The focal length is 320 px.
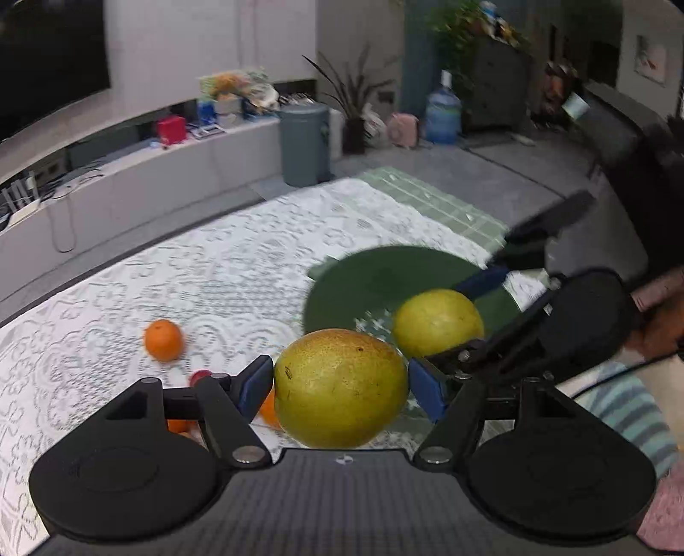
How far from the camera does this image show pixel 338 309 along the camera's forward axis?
0.310 metres

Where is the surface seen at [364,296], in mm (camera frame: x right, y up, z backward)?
(22, -11, -334)

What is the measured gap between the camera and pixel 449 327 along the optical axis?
0.194 m

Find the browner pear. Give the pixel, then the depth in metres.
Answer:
[341,387], 0.126 metres

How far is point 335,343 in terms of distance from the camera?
140mm

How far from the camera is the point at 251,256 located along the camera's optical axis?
1.448ft

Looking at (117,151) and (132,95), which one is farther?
(117,151)

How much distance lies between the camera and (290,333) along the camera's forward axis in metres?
0.341

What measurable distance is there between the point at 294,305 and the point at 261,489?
32.6cm

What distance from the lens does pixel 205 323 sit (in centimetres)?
34.8

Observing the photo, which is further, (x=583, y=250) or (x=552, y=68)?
(x=552, y=68)

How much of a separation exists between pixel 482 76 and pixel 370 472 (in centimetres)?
290.0

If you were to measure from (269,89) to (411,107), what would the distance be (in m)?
1.237

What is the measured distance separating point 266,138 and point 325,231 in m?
1.238

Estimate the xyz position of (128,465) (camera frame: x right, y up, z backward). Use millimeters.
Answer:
(-45, -37, -47)

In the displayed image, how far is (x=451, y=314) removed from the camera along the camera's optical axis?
0.199 metres

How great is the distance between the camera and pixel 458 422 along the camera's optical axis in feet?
0.238

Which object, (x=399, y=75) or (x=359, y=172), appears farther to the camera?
(x=399, y=75)

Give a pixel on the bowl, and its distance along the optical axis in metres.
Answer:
(385, 274), 0.332 metres
